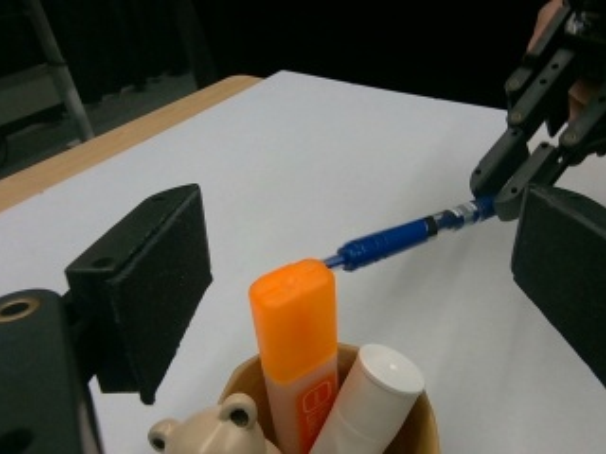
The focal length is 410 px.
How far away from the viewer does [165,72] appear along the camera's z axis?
2512 millimetres

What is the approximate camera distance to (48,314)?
6.6cm

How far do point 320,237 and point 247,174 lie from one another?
0.12 metres

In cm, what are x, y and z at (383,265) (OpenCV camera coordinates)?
(6.0, 2.9, 30.2)

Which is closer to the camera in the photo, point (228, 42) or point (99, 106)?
point (228, 42)

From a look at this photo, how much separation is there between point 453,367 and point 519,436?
0.05 meters

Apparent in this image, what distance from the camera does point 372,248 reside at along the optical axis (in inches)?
6.35

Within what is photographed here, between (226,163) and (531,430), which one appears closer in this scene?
(531,430)

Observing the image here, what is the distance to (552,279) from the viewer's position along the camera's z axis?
0.290 feet

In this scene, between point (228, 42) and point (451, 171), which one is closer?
point (451, 171)

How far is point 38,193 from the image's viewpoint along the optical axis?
40.1cm

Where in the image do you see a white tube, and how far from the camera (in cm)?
(374,388), 12.9 cm

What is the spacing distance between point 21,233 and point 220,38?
1.20 m

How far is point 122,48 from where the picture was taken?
2243mm

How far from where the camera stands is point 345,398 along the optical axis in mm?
137

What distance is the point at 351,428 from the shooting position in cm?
13.4

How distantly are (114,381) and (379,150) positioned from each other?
0.40 metres

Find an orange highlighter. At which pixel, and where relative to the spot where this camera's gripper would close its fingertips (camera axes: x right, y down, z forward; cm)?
[296,341], offset (-1.5, 4.0, 2.1)

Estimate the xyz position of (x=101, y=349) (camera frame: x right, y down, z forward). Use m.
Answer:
(-0.035, 0.021, 0.075)
